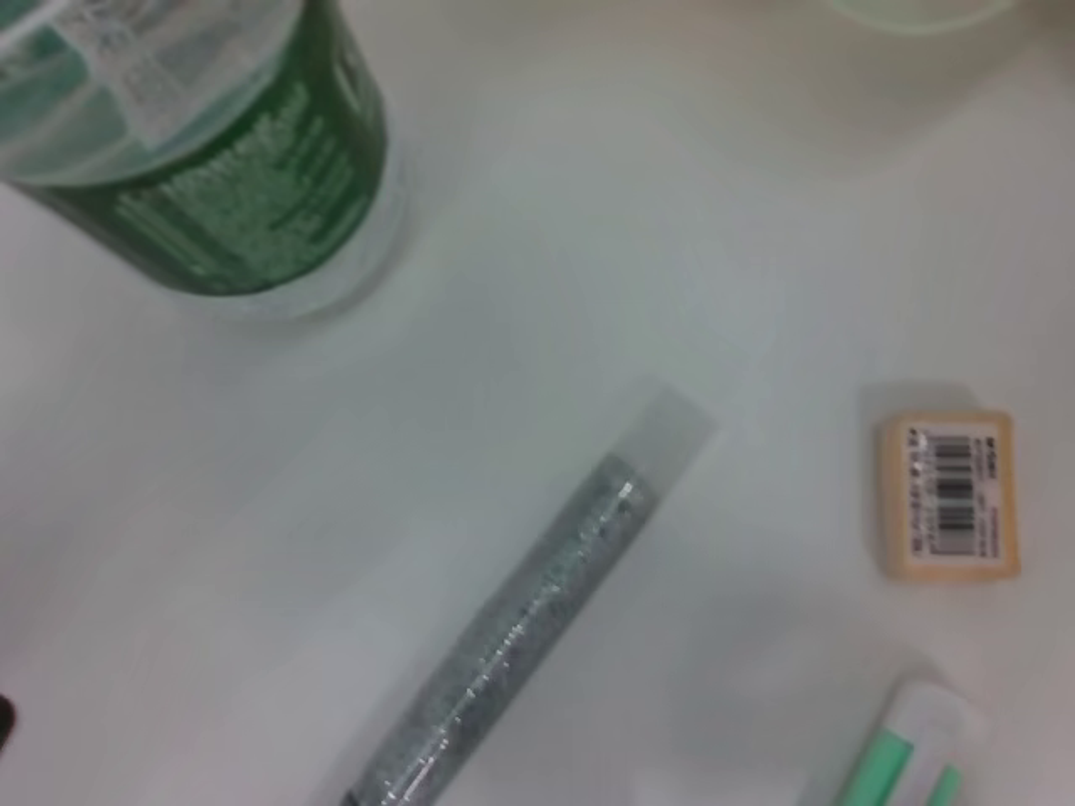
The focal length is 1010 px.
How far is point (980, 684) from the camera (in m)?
0.194
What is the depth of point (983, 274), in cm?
20.8
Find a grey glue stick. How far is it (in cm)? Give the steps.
Position in the image: (506, 638)
Opposite edges: (498, 589), (560, 636)
Size in pixels = sqrt((560 - 498)^2 + (636 - 589)^2) = 78 px
Physical size ≈ 1.5 cm
Depth = focal length * physical size / size in pixels = 1010 * 1.5 / 78 = 19.4 cm
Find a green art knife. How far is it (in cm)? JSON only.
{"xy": [889, 756], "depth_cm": 19.0}
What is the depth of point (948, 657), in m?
0.195
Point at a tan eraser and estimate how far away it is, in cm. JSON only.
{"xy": [944, 496], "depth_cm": 18.9}
